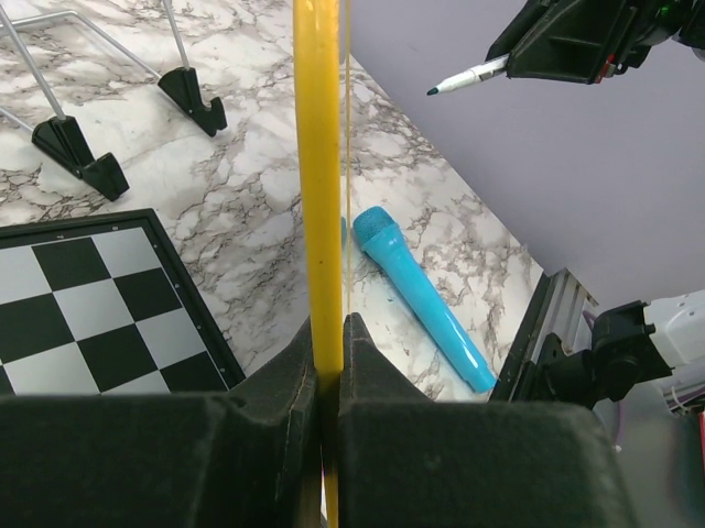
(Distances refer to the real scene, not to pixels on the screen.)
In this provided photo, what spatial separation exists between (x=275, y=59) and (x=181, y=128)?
24.8 centimetres

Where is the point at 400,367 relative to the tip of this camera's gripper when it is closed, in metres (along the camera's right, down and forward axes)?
(0.051, 0.080, 0.282)

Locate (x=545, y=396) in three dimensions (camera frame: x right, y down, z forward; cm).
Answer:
(23.8, 15.9, 53.5)

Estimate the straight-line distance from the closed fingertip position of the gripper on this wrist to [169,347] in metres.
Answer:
0.185

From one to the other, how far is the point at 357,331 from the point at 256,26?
65.0 centimetres

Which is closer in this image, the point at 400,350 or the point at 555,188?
the point at 400,350

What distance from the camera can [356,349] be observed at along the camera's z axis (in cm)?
10.6

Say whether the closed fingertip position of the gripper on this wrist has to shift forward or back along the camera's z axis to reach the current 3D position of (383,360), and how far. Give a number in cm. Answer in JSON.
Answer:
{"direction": "back", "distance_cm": 5.0}

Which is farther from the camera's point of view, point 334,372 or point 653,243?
point 653,243

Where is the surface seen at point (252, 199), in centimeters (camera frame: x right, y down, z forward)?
(-10.4, -7.1, 43.7)

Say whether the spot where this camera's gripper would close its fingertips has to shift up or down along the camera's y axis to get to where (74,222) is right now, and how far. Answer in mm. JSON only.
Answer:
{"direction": "up", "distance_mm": 51}

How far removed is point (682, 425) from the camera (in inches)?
28.85

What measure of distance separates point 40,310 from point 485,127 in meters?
0.709

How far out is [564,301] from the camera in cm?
73.2

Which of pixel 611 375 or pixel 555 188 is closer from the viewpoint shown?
pixel 611 375

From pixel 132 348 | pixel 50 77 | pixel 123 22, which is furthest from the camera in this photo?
pixel 123 22

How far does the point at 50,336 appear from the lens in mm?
251

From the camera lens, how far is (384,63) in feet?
2.625

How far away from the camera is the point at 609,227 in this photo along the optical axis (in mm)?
723

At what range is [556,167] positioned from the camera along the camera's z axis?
0.726 metres

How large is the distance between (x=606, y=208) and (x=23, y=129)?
2.550 feet

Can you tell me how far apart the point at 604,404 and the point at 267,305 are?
0.529m

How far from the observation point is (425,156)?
0.727 metres

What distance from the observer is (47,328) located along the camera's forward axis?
0.252m

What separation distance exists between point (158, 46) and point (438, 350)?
0.464 metres

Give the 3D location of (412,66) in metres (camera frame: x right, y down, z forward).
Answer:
(0.103, -0.368, 0.777)

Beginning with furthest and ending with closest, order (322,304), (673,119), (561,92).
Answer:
1. (561,92)
2. (673,119)
3. (322,304)
